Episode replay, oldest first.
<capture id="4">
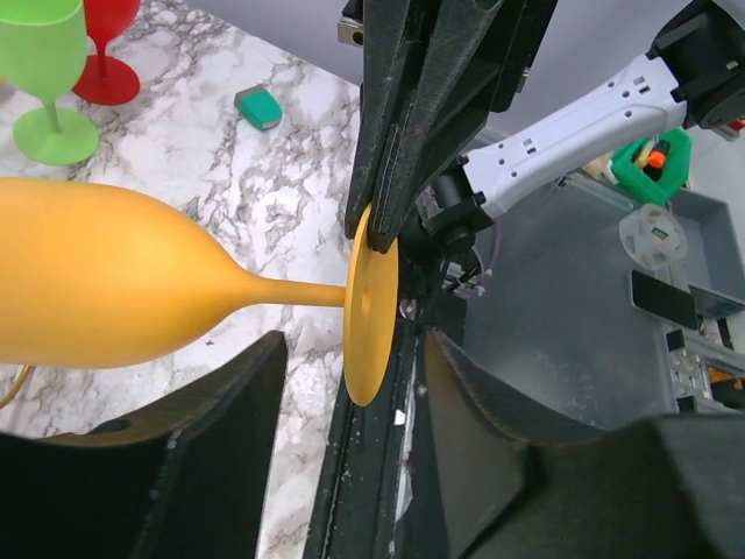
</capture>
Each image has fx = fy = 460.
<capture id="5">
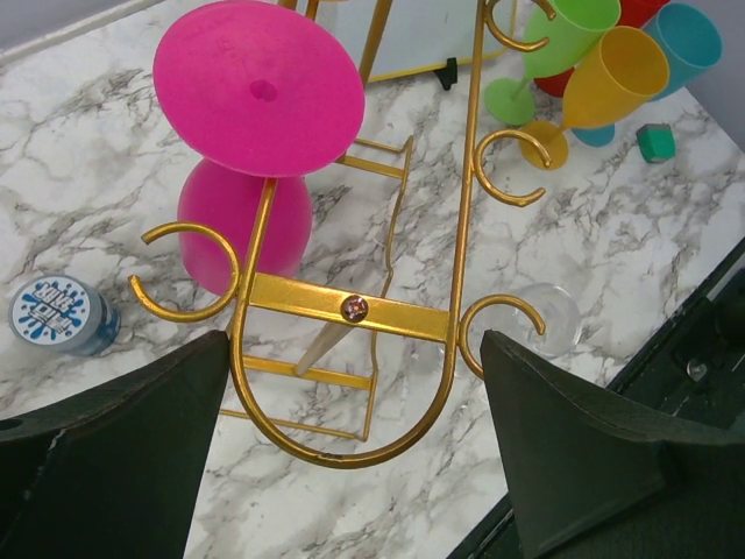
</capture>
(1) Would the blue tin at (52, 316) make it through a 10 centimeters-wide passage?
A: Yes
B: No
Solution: A
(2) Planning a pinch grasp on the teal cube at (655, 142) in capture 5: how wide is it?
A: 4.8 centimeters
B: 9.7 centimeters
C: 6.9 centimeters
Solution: A
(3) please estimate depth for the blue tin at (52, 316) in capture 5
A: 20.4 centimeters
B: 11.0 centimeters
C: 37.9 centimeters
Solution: C
